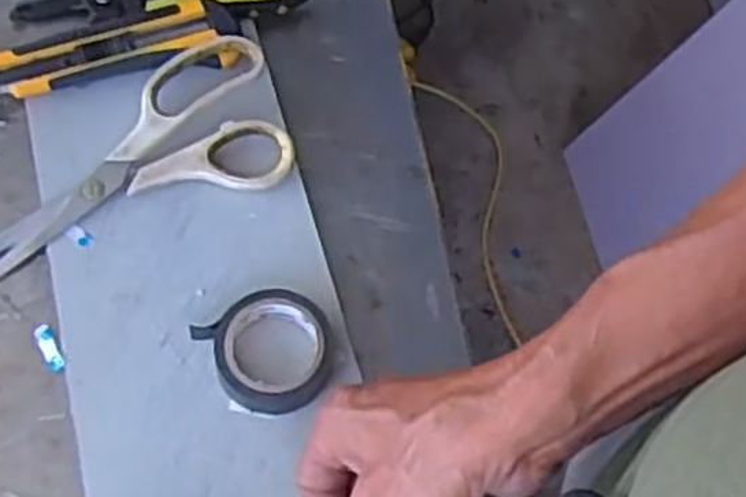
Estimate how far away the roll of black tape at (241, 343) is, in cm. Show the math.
Opposite edges: (219, 382), (327, 322)
Real size ≈ 6.1 cm
Size in pixels = √((327 − 219)² + (382 − 322)²) = 124 px
Focal length ≈ 1000 px
Distance from the camera = focal length × real size ÷ size in pixels = 1000 × 6.1 ÷ 124 = 49.2 cm
